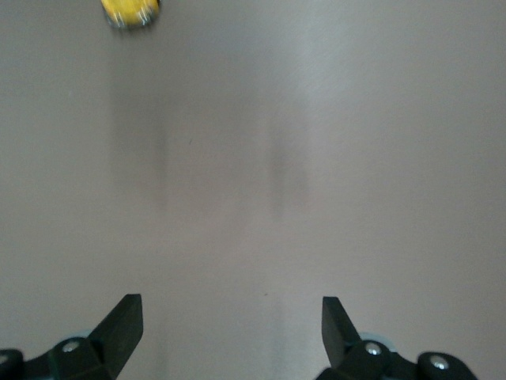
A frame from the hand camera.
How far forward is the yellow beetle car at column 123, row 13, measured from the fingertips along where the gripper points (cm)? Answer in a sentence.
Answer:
In the gripper's forward direction, the gap from the tips to the yellow beetle car at column 123, row 13 measures 11.5 cm.
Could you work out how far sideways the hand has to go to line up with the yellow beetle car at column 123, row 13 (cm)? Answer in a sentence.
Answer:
Measured sideways from the fingers, the position of the yellow beetle car at column 123, row 13 is 9.8 cm left.
